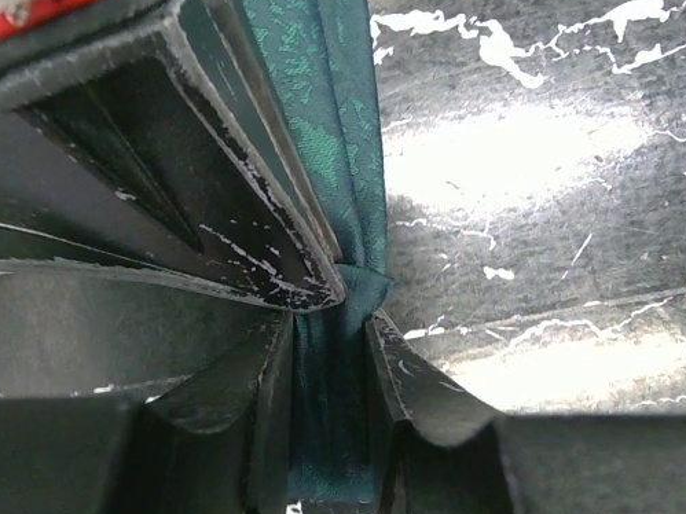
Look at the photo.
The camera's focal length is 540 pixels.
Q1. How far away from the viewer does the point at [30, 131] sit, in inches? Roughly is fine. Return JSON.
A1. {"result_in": 3}

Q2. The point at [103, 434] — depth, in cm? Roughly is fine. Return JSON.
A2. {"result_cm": 4}

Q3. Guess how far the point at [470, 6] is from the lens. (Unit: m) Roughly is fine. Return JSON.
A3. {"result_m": 0.15}

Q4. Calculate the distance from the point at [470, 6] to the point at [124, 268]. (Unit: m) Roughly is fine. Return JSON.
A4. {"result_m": 0.12}

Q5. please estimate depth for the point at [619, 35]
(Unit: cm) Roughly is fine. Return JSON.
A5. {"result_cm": 15}

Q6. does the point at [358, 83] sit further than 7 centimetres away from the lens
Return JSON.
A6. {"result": true}

